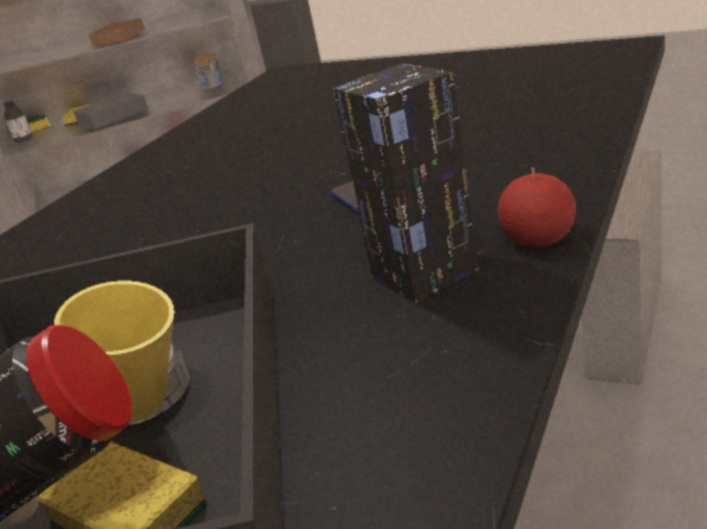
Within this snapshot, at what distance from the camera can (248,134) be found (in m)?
1.240

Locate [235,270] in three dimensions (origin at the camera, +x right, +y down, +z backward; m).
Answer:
(-0.115, 0.005, -0.741)

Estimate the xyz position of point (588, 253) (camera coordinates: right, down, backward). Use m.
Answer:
(0.220, -0.011, -0.707)

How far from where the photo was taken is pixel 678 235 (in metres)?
2.425

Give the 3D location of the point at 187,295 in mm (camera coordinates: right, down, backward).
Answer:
(-162, 30, -748)

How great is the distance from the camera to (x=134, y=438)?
0.589m

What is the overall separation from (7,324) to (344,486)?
41.3cm

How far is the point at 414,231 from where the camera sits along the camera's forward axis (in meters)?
0.659

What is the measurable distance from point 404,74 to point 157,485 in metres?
0.382

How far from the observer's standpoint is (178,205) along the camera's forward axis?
3.339ft

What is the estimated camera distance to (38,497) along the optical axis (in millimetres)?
505

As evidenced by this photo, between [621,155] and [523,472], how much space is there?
20.20 inches

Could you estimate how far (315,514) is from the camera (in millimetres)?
488

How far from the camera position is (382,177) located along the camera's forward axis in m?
0.645

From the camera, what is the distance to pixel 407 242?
0.659 meters
